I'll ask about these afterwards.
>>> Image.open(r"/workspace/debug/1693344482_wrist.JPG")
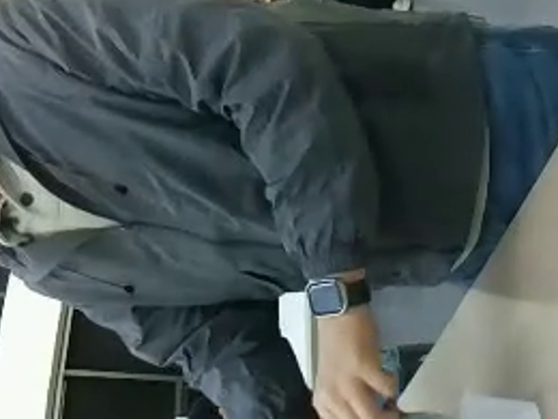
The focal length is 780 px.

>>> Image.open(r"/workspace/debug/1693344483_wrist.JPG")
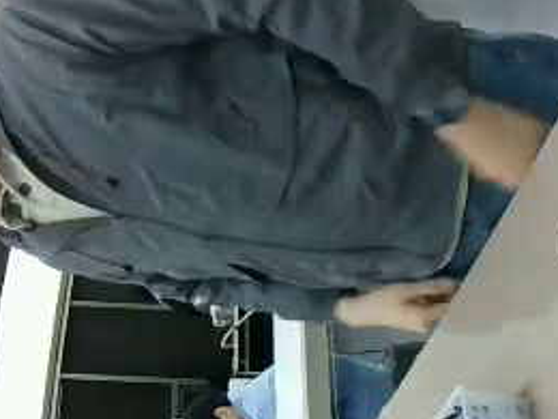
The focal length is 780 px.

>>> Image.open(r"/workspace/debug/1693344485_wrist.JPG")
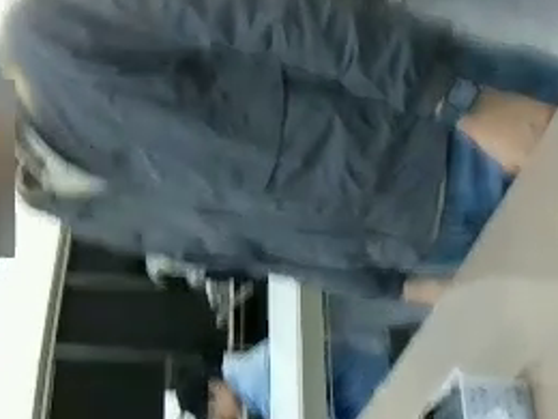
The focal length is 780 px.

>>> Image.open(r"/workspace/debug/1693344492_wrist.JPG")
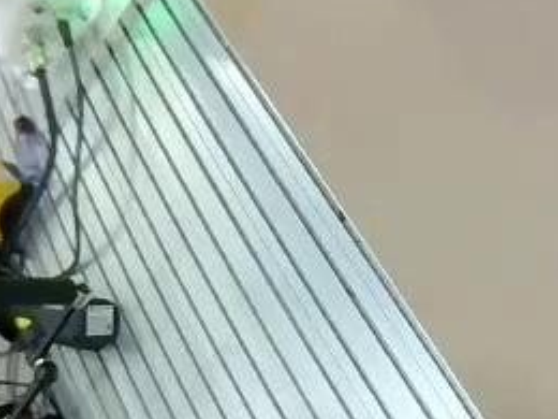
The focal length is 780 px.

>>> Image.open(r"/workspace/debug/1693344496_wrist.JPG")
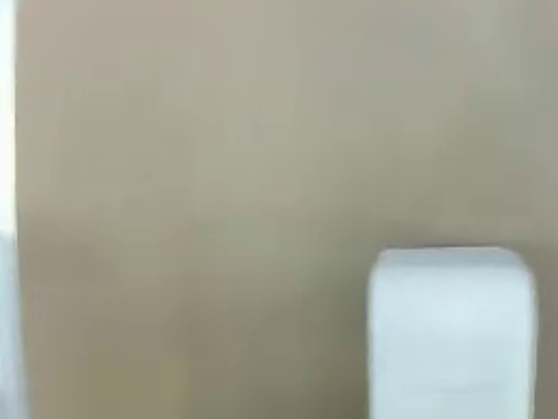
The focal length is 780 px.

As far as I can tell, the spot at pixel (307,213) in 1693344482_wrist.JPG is 73 cm from the camera.
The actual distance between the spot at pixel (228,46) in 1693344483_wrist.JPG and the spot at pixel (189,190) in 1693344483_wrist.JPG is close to 17 cm.
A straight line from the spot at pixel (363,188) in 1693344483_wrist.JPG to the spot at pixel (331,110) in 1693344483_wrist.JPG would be 10 cm long.
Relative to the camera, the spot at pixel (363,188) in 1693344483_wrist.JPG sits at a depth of 92 cm.
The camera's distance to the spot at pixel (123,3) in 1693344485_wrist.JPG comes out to 87 cm.
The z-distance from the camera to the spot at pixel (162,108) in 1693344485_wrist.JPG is 89 cm.
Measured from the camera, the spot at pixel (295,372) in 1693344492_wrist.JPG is 70 cm away.
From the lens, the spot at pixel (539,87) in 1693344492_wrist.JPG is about 38 cm away.
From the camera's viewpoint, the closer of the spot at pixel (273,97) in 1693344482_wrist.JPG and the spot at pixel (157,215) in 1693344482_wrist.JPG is the spot at pixel (273,97) in 1693344482_wrist.JPG.
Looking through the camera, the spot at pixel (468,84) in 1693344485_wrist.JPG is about 85 cm away.
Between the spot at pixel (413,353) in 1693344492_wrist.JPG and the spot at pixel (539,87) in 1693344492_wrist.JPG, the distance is 29 cm.
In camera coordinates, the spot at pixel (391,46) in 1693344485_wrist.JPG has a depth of 84 cm.
